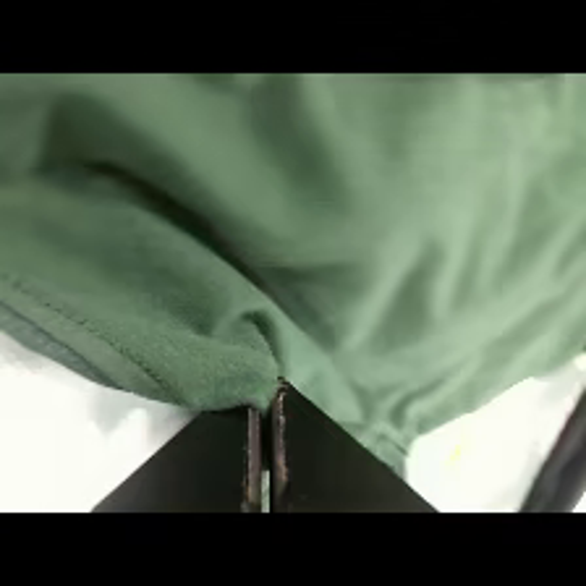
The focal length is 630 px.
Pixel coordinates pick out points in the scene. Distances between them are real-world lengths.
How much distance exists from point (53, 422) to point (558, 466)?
688mm

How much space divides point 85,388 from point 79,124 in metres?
0.07

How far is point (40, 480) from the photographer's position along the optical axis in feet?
0.58

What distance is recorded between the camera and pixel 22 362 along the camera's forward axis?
157mm

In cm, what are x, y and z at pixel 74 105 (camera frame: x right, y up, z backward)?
(-4.2, 4.2, -13.4)

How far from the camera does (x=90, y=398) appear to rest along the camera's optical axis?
17.9 centimetres

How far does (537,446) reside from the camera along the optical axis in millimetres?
631

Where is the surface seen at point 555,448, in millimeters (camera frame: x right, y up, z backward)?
(317, -163, -704)

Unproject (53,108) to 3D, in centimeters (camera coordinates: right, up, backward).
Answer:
(-4.6, 4.1, -13.3)

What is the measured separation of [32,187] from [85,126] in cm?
1.7

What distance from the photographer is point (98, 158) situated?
0.14 meters

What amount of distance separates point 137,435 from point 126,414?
0.01 m

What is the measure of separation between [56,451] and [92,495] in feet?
0.09

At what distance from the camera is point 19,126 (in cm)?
13.1

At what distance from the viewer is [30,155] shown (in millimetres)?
135

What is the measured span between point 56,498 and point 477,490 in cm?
43.6

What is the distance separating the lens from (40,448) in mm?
174

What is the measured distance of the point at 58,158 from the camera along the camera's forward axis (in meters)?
0.14
